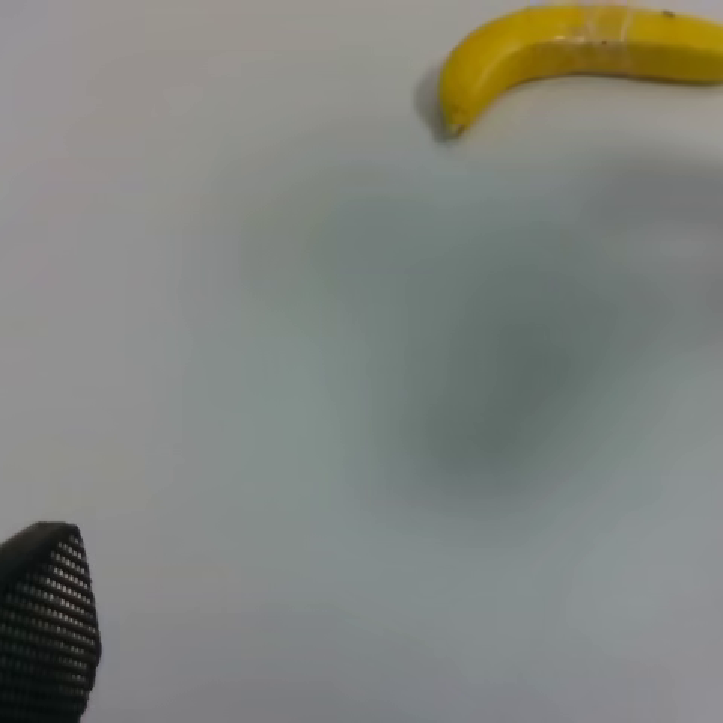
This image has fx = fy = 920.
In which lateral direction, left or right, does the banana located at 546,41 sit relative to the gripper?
Right
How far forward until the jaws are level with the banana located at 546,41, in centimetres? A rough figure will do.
Approximately 41 cm
